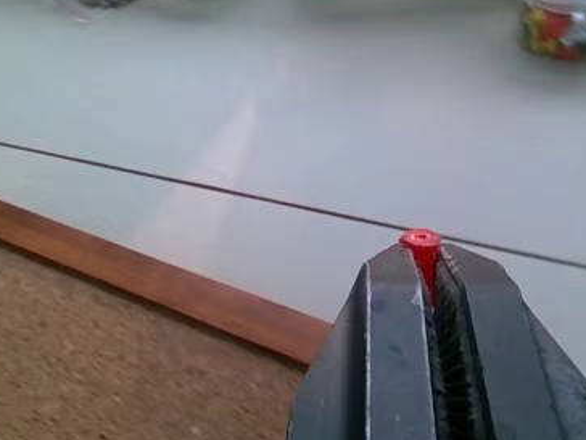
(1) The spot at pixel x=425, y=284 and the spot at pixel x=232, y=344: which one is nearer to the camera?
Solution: the spot at pixel x=425, y=284
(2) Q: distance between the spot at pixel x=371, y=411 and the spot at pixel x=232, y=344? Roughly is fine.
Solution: ~17 centimeters
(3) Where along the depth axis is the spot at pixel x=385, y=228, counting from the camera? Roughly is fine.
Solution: ~25 centimeters
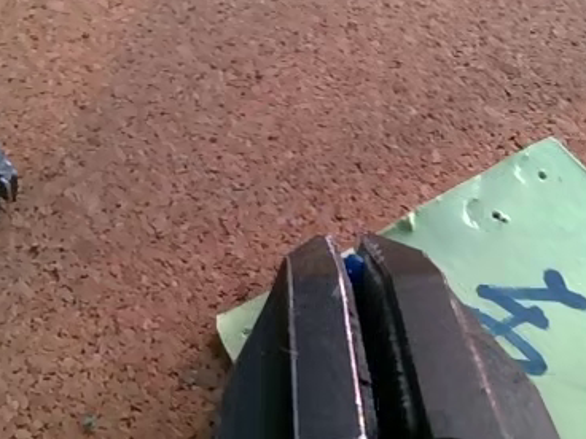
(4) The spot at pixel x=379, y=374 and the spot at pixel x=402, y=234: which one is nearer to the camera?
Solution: the spot at pixel x=379, y=374
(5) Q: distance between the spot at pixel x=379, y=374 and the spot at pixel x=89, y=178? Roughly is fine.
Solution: ~8 centimeters
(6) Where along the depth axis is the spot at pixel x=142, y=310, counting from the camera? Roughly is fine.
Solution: ~10 centimeters
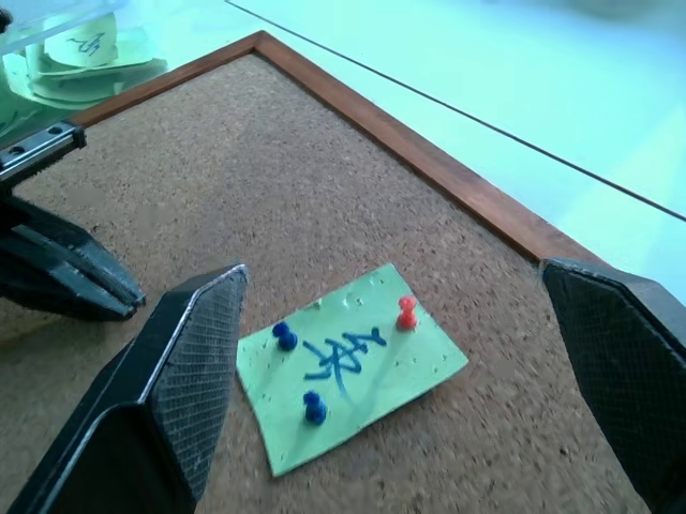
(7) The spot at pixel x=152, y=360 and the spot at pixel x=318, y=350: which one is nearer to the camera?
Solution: the spot at pixel x=152, y=360
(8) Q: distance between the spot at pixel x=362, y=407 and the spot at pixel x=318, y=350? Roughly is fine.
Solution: ~3 centimeters
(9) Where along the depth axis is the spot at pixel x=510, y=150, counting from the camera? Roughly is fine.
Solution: ~21 centimeters
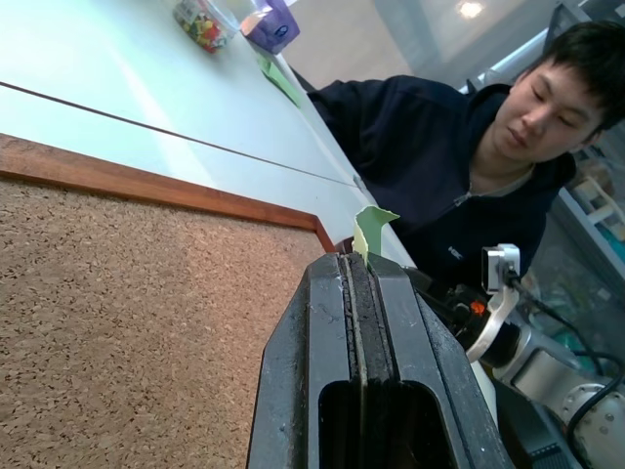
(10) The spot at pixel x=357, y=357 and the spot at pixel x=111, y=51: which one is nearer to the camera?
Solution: the spot at pixel x=357, y=357
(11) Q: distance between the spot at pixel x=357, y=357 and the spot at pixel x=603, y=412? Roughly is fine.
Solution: ~37 centimeters
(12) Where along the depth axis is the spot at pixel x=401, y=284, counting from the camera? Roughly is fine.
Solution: ~8 centimeters
